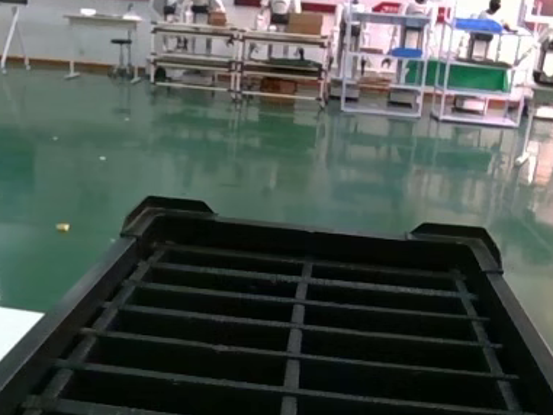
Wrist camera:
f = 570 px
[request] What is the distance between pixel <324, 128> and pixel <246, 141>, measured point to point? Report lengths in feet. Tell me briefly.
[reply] The segment joining pixel <324, 128> and pixel <246, 141> has a length of 3 feet.
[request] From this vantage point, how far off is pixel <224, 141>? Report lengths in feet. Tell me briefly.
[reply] The depth of pixel <224, 141> is 15 feet.
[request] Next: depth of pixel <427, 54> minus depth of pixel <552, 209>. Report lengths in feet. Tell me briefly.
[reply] In this image, pixel <427, 54> is behind pixel <552, 209> by roughly 8 feet.
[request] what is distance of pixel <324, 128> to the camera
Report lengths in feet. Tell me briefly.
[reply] From where the picture was taken, pixel <324, 128> is about 18 feet away.
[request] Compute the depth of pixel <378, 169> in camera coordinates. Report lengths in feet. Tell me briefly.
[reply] The z-distance from the camera to pixel <378, 169> is 14 feet.
